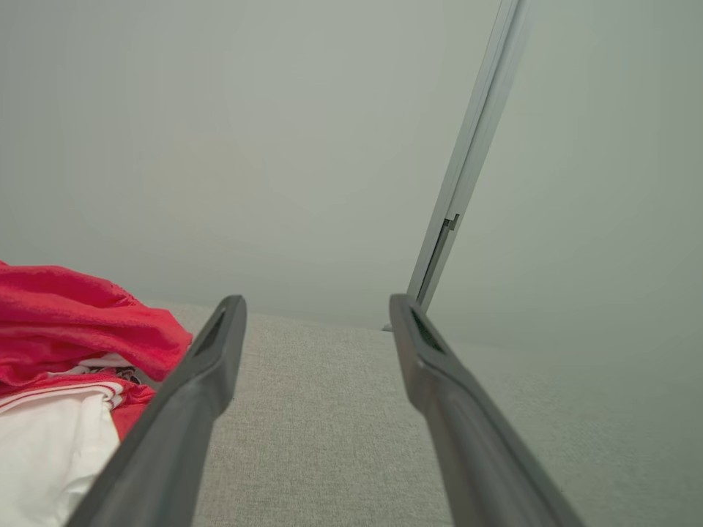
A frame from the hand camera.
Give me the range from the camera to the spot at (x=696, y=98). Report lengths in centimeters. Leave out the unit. 74.3
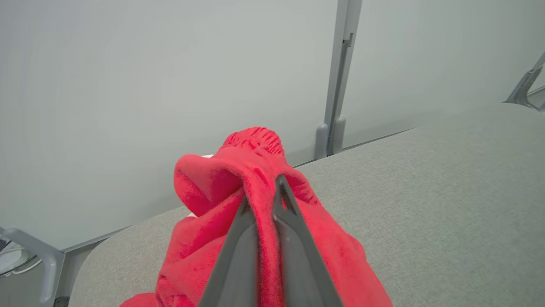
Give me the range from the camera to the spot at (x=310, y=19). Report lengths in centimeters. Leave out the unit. 52.1
